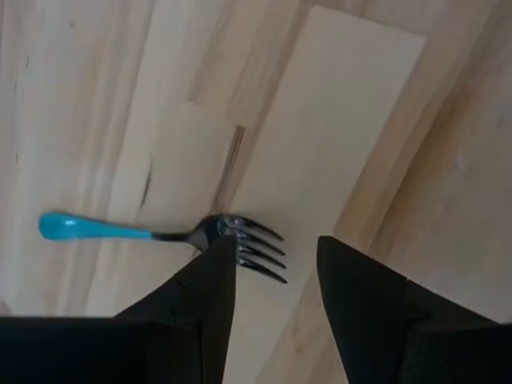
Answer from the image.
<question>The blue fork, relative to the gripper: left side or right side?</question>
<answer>Left</answer>
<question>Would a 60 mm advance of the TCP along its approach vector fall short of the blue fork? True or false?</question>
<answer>True</answer>
